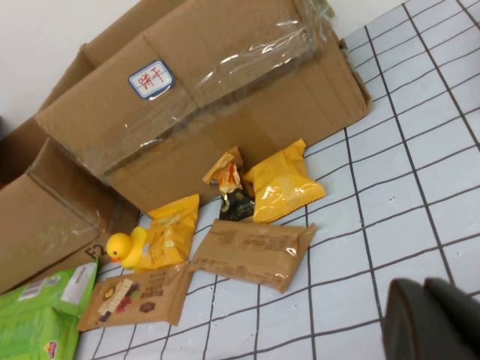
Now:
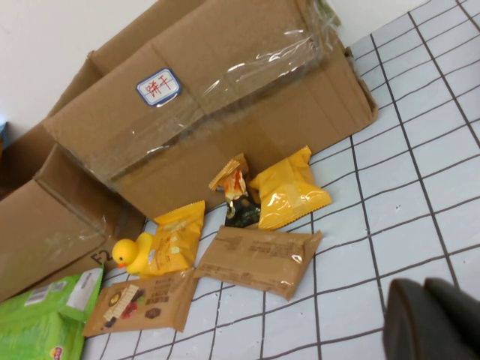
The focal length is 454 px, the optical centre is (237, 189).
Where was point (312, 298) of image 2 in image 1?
[306, 290]
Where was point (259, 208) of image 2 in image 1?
[253, 201]
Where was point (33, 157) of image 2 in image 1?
[25, 151]
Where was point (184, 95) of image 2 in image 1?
[177, 87]
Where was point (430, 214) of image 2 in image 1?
[423, 205]
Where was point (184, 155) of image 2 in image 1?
[177, 148]
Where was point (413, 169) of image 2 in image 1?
[407, 161]
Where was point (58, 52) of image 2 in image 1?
[50, 45]
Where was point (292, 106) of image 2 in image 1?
[286, 98]
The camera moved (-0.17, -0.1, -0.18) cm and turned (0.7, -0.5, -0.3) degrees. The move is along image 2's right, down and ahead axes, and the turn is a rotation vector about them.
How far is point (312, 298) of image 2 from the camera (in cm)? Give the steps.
Match in image 1: (306, 290)
Lens distortion: small
With the camera's turn undone = (306, 290) rotated by (-0.7, 0.5, 0.3) degrees = (310, 296)
Shift in x = 310 − 312 = -2 px, too small to triangulate
Depth by eye ≈ 35.3 cm
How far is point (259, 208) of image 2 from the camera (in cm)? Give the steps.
Match in image 1: (253, 201)
Lens distortion: small
With the camera's turn undone = (253, 201) rotated by (-0.7, 0.5, 0.3) degrees = (257, 207)
Shift in x = 257 − 259 = -2 px, too small to triangulate
Depth by eye ≈ 44.0 cm
